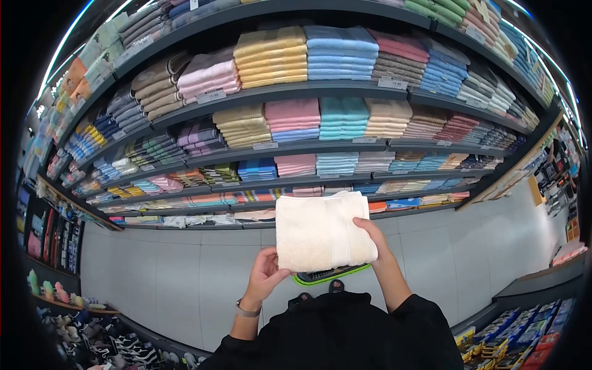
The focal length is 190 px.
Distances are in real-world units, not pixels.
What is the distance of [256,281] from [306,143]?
576 mm

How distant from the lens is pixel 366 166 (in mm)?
924

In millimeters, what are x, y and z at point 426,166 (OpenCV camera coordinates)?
(726, -184, 945)

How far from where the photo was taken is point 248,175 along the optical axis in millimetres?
924

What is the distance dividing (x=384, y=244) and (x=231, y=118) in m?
0.601

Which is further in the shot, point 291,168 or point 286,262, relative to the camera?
point 291,168

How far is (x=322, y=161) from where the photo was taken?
843 mm

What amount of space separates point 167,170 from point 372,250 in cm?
99.0

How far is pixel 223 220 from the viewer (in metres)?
1.455

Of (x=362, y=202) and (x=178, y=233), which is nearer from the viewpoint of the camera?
(x=362, y=202)

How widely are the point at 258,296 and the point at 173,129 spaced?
2.493 feet

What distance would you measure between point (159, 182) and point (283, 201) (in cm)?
94.9

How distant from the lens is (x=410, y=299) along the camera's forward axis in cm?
33.8

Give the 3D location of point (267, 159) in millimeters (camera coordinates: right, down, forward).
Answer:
(-189, -189, 917)

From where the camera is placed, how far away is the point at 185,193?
3.341ft

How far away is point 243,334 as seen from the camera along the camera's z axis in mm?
331

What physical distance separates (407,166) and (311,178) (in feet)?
1.771

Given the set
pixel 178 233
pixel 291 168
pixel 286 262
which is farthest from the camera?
pixel 178 233

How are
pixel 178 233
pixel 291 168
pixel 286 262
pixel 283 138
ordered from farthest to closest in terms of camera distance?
pixel 178 233 > pixel 291 168 > pixel 283 138 > pixel 286 262

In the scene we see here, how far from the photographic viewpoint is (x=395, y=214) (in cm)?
145.4

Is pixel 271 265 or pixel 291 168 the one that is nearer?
pixel 271 265

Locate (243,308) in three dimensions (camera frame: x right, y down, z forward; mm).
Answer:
(-130, 237, 335)

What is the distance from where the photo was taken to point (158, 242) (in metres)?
1.644
